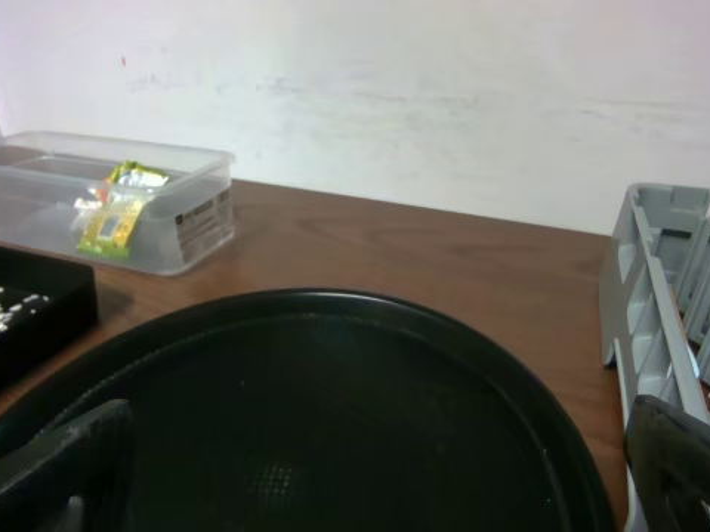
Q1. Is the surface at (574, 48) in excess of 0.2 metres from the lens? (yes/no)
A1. yes

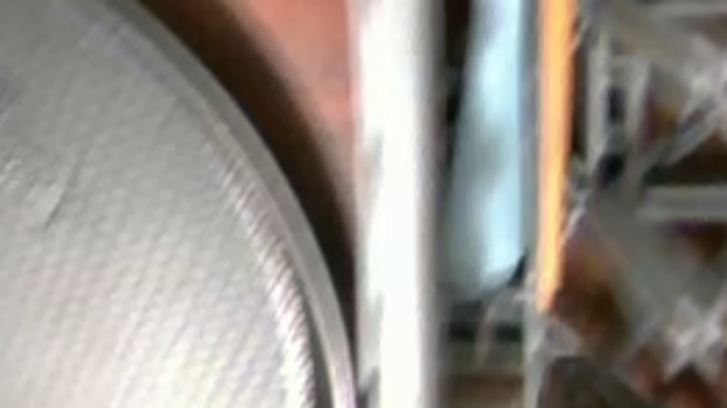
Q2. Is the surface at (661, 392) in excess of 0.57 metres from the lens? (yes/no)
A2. no

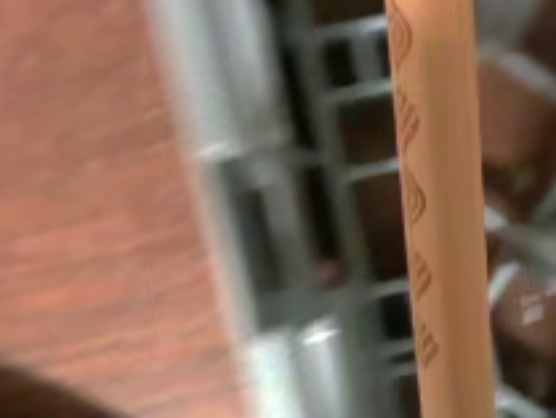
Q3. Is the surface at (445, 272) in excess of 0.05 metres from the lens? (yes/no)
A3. yes

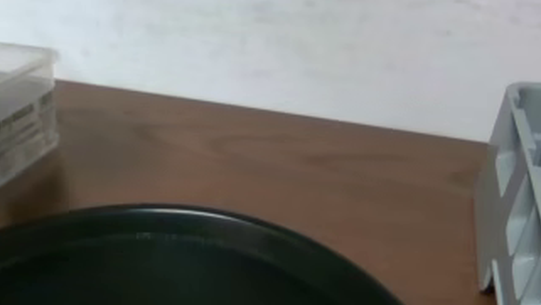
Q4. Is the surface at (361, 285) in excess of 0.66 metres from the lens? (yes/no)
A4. no

